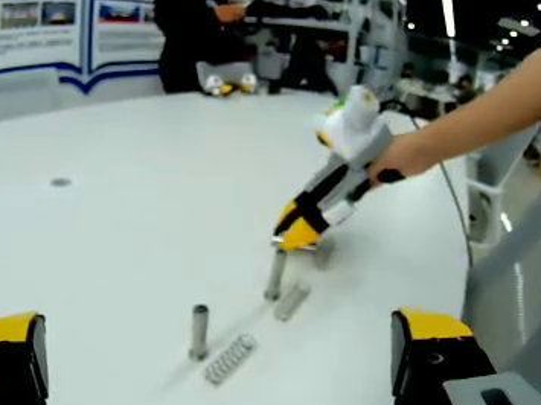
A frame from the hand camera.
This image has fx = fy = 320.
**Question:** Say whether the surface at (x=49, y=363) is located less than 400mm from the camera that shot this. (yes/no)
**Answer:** yes

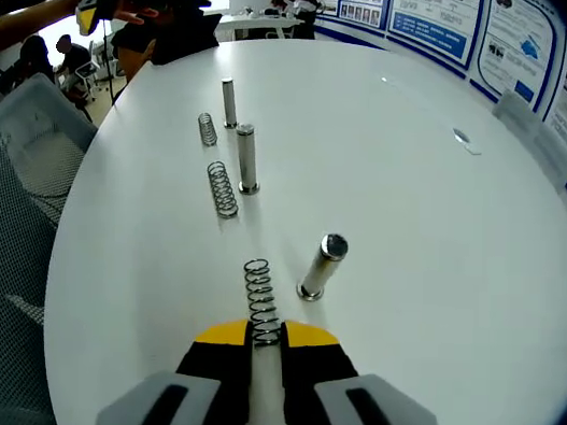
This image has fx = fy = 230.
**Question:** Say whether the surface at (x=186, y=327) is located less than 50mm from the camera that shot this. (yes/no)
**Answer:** no

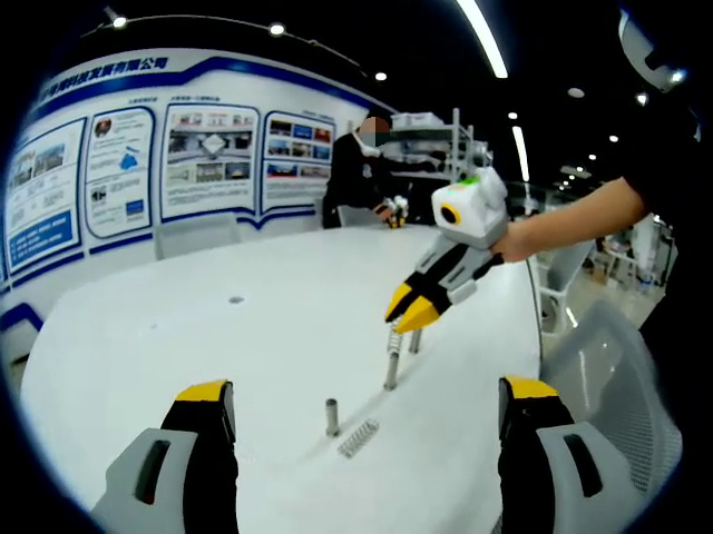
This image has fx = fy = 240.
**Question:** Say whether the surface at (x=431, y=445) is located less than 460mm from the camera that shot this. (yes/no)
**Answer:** yes

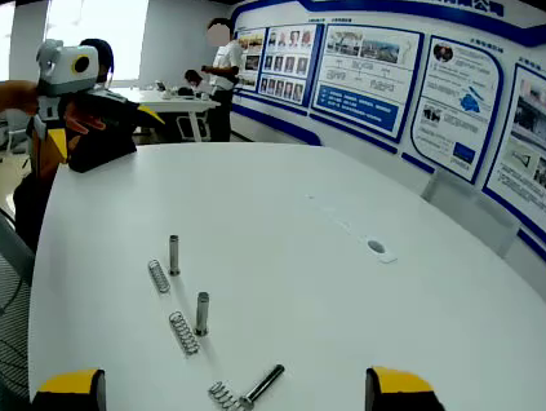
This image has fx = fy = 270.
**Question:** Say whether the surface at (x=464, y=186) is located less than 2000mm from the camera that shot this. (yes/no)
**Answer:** yes

